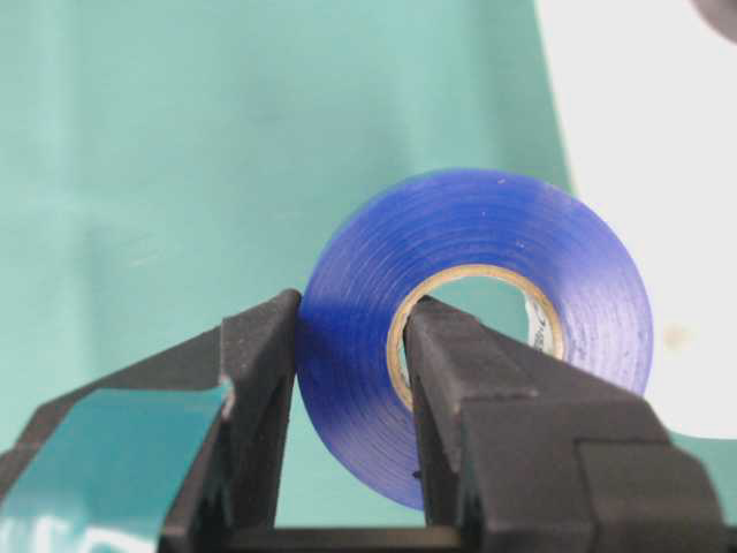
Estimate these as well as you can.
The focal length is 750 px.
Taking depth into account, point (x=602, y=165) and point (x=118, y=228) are 164 mm apart.
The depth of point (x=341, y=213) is 251 mm.
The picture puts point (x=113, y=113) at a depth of 248 mm.
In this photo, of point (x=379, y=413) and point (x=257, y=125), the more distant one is point (x=257, y=125).
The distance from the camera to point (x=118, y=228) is 244 mm.
